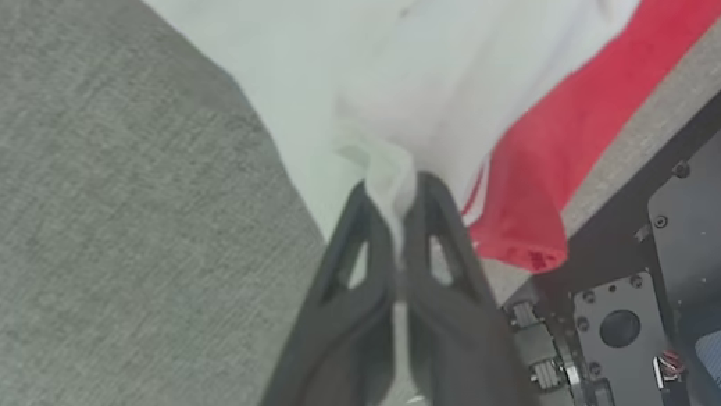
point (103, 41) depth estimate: 14 centimeters
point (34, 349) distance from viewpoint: 17 centimeters
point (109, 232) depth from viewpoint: 15 centimeters
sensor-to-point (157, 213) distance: 15 centimeters
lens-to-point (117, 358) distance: 17 centimeters
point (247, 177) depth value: 15 centimeters
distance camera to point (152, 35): 14 centimeters
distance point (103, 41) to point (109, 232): 4 centimeters
